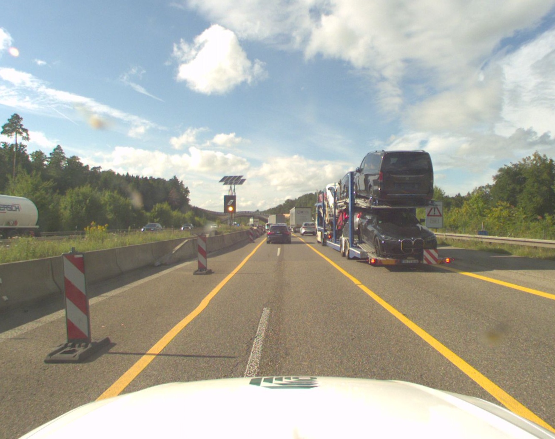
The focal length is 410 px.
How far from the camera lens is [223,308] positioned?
292 inches

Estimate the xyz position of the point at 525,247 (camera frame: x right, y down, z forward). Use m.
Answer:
(11.22, 1.23, 18.64)

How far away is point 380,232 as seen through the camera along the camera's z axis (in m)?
12.9

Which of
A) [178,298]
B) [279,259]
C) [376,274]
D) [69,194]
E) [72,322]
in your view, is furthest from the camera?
[69,194]

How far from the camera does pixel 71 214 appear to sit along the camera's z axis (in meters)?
53.2

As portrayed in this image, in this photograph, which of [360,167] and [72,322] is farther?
[360,167]

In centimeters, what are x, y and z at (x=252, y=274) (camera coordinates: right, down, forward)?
(-76, 163, 1240)

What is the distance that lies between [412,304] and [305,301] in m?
1.98

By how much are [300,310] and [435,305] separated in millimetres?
2457

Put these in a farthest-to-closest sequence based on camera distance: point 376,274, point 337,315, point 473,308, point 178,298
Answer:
point 376,274 → point 178,298 → point 473,308 → point 337,315

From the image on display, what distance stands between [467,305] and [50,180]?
1914 inches

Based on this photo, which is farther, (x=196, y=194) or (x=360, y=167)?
(x=360, y=167)

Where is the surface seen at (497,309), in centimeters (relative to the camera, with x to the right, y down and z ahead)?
(376, 151, 703)

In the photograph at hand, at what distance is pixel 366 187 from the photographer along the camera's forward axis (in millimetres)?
15975

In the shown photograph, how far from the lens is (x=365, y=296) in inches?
331

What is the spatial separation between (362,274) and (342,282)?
2.08m

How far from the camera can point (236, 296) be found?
864 centimetres

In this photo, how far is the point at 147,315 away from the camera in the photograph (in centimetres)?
688

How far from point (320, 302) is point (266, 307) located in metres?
1.07

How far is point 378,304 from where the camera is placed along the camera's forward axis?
764 cm

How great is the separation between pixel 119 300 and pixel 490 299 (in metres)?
6.78

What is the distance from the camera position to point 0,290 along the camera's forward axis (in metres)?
7.61

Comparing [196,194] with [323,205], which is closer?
[196,194]
